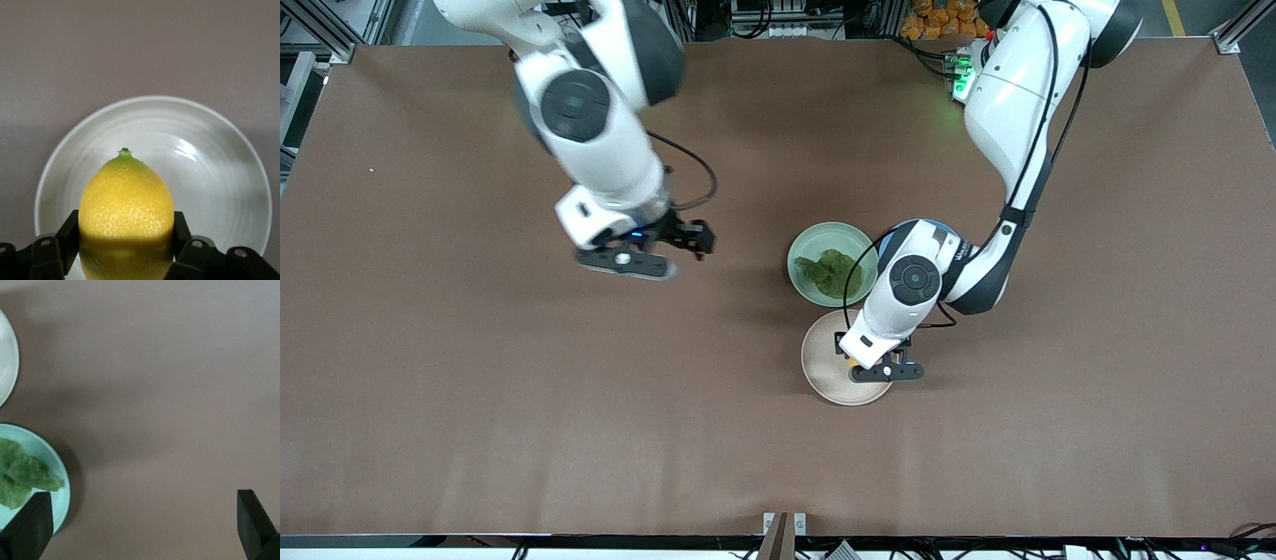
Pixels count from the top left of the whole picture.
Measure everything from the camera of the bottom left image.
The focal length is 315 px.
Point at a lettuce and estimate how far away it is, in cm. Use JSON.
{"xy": [1, 471], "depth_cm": 43.8}
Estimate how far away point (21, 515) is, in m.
0.124
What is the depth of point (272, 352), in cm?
43.6
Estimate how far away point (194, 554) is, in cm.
48.2
